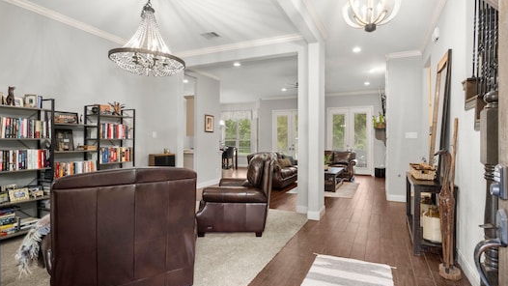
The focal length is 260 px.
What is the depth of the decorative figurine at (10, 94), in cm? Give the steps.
Edges: (10, 86), (10, 105)
Real size ≈ 21.6 cm
Size in pixels = 105 - 86 = 19 px
Depth = focal length × real size / size in pixels = 260 × 21.6 / 19 = 295.6 cm
